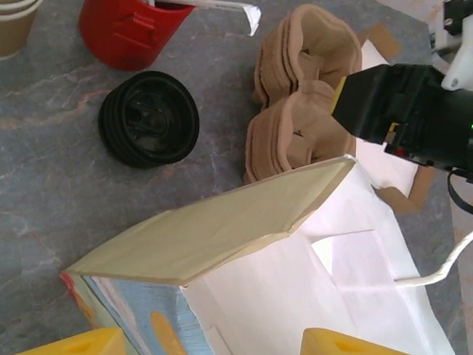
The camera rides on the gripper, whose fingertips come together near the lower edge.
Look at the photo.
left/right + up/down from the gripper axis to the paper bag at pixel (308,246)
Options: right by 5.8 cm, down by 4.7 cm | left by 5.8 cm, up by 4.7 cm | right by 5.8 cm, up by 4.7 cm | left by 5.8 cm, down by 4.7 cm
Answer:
right by 5.8 cm, down by 4.7 cm
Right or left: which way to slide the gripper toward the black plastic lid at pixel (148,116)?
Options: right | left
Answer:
left
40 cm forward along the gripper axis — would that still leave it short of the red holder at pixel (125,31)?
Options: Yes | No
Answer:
No
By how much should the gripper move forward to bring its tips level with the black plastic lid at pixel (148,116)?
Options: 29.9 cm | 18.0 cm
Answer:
29.9 cm
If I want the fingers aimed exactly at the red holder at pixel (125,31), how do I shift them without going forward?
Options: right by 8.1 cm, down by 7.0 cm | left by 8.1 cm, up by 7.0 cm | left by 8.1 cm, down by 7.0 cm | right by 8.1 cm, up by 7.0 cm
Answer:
left by 8.1 cm, up by 7.0 cm
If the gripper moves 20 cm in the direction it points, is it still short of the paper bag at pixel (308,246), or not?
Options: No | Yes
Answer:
No
